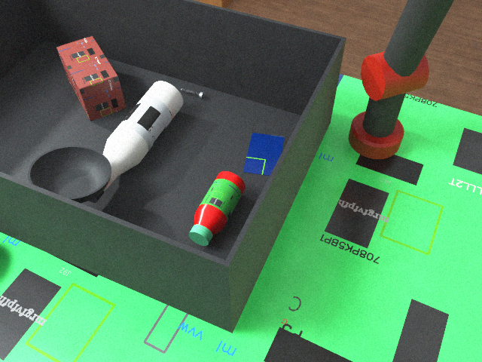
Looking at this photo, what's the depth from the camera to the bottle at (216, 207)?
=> Maybe 66.5cm.
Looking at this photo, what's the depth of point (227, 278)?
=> Maybe 49.1cm.
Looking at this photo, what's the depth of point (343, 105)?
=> Maybe 85.4cm.
